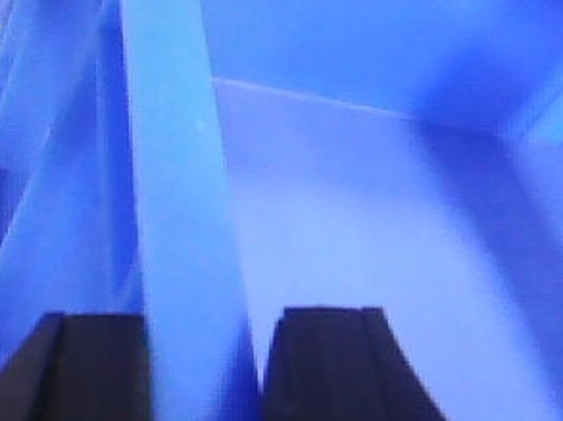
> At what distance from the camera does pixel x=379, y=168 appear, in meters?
0.400
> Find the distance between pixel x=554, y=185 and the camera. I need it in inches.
17.6
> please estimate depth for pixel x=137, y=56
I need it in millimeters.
128
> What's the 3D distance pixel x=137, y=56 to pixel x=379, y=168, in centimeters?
27.8
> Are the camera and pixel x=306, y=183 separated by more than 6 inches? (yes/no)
Yes
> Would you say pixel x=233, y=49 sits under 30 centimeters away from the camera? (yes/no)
No
